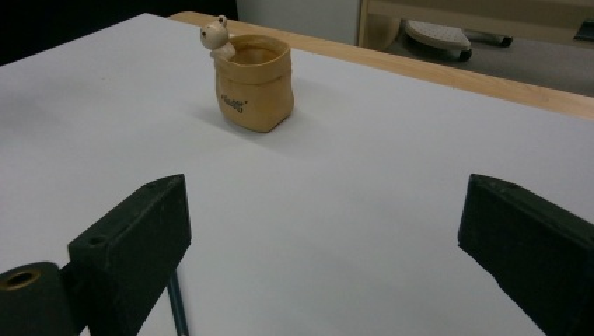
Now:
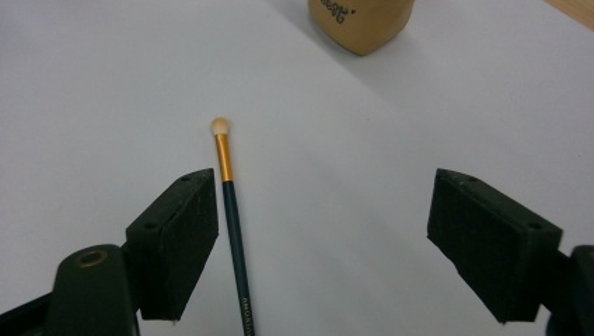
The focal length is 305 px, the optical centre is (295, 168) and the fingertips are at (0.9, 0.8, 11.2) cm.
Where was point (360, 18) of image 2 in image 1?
[252, 105]
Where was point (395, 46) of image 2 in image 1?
[292, 121]
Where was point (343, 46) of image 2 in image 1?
[251, 129]
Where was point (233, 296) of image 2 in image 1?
[172, 329]
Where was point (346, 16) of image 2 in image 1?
[243, 106]
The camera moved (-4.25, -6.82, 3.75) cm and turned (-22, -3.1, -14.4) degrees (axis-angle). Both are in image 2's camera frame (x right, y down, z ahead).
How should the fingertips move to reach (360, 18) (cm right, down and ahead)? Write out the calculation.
Match in image 1: (252, 105)
Lens distortion: small
Corrected for the turn = (252, 105) rotated by (22, 3.1, 14.4) degrees = (299, -42)
Shift in x = 299 − 360 = -61 px
Pixels from centre = 299 − 295 = 4 px
Depth = (focal length × move right − pixels from centre × move ahead) ÷ shift = (305 × (-4.25) − 4 × 3.75) ÷ (-61) = (-1296.25 − 15) ÷ (-61) = -1311.25 ÷ (-61) = 21.5 cm
Right of the camera = (x − centre x) × depth ÷ focal length = (360 − 295) × 21.5 ÷ 305 = 4.6 cm
Down from the camera = (y − centre y) × depth ÷ focal length = (18 − 168) × 21.5 ÷ 305 = -10.6 cm
From the fingertips = (right, down, depth) − fingertips = (4.6, -10.6, 21.5) − (0.9, 0.8, 11.2) = (3.7, -11.4, 10.3) cm
If I closed now, would that point be between the fingertips? no
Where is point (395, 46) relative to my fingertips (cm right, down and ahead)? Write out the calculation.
Match in image 1: (292, 121)
Lens distortion: small
Corrected for the turn = (292, 121) rotated by (22, 3.1, 14.4) degrees = (339, -9)
Shift in x = 339 − 395 = -56 px
Pixels from centre = 339 − 295 = 44 px
Depth = (focal length × move right − pixels from centre × move ahead) ÷ shift = (305 × (-4.25) − 44 × 3.75) ÷ (-56) = (-1296.25 − 165) ÷ (-56) = -1461.25 ÷ (-56) = 26.1 cm
Right of the camera = (x − centre x) × depth ÷ focal length = (395 − 295) × 26.1 ÷ 305 = 8.6 cm
Down from the camera = (y − centre y) × depth ÷ focal length = (46 − 168) × 26.1 ÷ 305 = -10.4 cm
From the fingertips = (right, down, depth) − fingertips = (8.6, -10.4, 26.1) − (0.9, 0.8, 11.2) = (7.7, -11.2, 14.9) cm
If I closed now, would that point be between the fingertips? no
